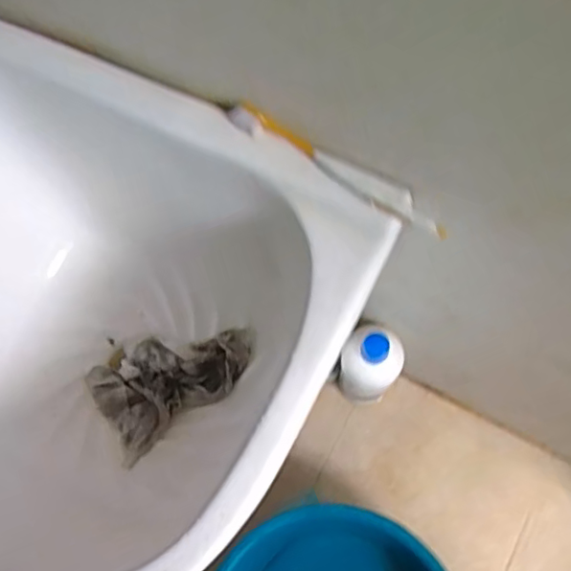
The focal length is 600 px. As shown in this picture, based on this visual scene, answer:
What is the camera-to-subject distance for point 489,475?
0.905 m

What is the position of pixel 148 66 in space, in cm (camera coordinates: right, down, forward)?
(-10.4, -16.8, 45.7)

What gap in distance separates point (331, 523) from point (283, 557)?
77mm

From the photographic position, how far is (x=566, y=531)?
2.931ft

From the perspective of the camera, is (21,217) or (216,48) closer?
(216,48)

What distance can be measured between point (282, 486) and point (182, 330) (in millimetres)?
332

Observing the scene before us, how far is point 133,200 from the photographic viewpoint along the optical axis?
0.677 metres

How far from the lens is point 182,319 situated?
0.751 metres

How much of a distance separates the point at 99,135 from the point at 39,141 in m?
0.056

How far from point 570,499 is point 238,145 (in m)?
0.789

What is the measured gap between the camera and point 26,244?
0.666 m

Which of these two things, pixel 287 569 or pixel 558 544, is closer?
pixel 287 569

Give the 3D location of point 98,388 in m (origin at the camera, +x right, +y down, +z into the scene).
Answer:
(-0.222, 0.122, 0.705)

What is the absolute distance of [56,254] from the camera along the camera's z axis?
694 mm

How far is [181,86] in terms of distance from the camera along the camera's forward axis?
45.3cm

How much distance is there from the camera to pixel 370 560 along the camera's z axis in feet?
2.513

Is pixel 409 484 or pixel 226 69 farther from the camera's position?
pixel 409 484

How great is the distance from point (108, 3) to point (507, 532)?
862 mm

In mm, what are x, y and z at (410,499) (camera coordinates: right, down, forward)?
(192, 329, 915)

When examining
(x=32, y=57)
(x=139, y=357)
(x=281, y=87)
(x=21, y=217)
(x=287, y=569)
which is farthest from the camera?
(x=287, y=569)

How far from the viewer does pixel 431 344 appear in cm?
73.5

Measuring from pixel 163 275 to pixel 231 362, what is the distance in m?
0.145

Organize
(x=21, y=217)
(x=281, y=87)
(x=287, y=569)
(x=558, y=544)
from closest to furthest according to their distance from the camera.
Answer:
(x=281, y=87) < (x=21, y=217) < (x=287, y=569) < (x=558, y=544)
